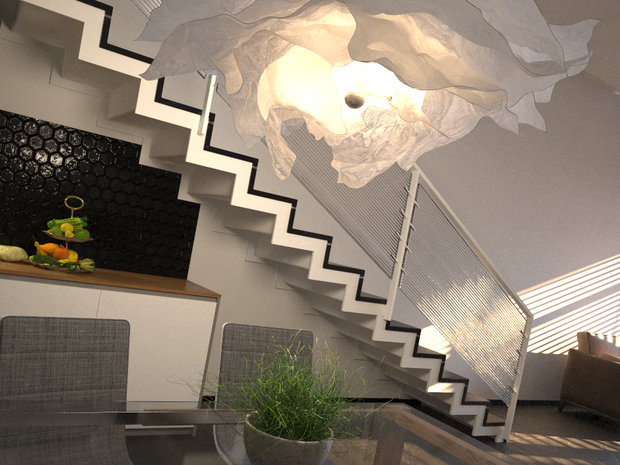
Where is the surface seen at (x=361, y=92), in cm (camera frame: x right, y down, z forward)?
(12, -33, 136)

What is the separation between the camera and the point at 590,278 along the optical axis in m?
6.54

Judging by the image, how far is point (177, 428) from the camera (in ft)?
5.24

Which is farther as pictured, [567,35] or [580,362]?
[580,362]

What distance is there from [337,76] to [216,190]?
2057 mm

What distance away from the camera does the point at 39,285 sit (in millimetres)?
2931

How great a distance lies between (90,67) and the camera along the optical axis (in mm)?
3033

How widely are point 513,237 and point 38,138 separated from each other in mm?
4365

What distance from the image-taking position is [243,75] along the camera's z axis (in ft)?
5.27

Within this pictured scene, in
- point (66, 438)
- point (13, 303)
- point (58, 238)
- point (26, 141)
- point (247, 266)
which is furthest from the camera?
point (247, 266)

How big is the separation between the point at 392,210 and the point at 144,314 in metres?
1.64

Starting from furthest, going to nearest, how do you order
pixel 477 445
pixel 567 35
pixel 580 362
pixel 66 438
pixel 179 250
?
pixel 580 362
pixel 179 250
pixel 477 445
pixel 66 438
pixel 567 35

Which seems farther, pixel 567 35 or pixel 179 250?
pixel 179 250

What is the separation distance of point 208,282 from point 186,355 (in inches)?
31.1

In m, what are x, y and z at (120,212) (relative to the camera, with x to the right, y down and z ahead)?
(-1.21, -0.13, 3.70)

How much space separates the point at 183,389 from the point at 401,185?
1.85 metres

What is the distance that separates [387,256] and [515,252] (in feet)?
8.65

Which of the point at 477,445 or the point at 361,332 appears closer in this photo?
the point at 477,445

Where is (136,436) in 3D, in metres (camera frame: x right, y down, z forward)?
(-0.46, 0.54, 1.49)

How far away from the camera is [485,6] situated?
1.18m

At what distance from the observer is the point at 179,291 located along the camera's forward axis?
10.9ft

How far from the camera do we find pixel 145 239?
380 centimetres

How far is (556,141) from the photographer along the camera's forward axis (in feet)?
19.6
